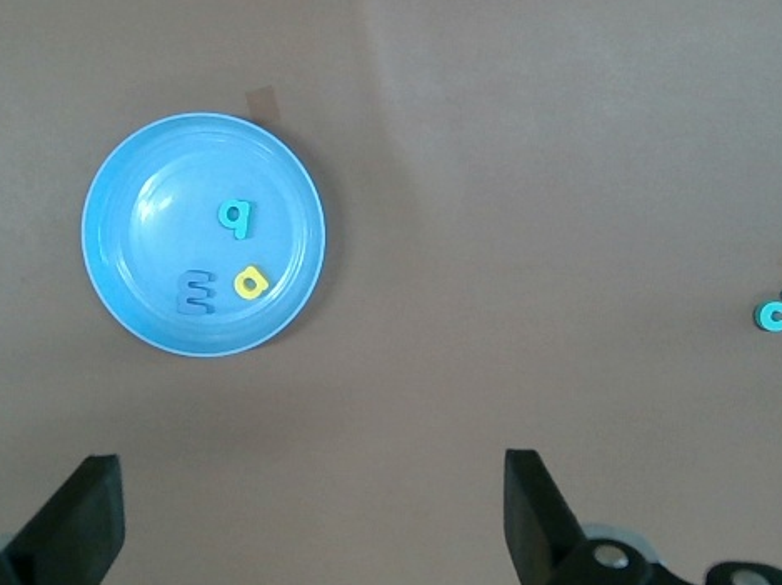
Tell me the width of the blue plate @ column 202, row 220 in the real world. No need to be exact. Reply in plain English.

The span of the blue plate @ column 202, row 220 from edge to edge is 20 centimetres.

